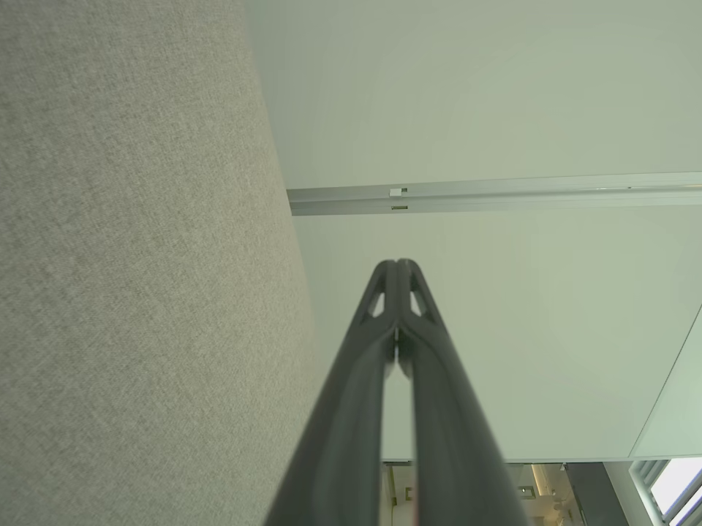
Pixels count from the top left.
Check whether the point at <685, 157> lies at a greater depth than the point at <265, 384>. True or false?
true
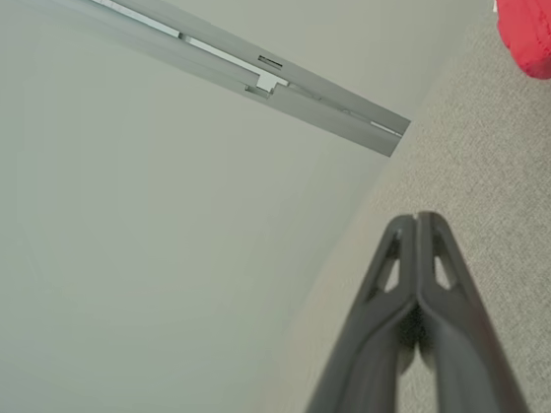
Check whether the point at <172, 126> lies at a greater depth than the point at <189, 345>. True or false?
false
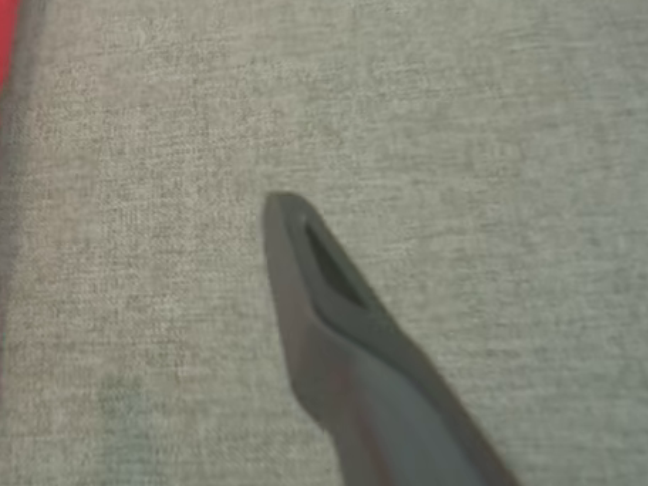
Check whether the point at <542, 398> lies at a greater depth than the point at <539, 29>. True or false?
false
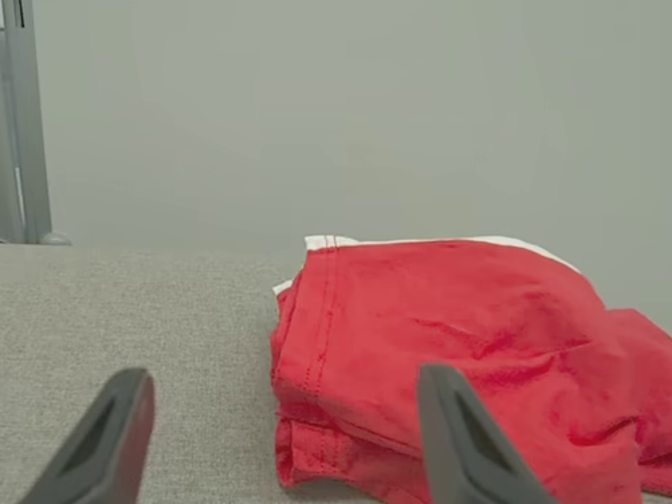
Check whether the point at <584, 481> lies at a greater depth than the point at <526, 342>. True or false?
false
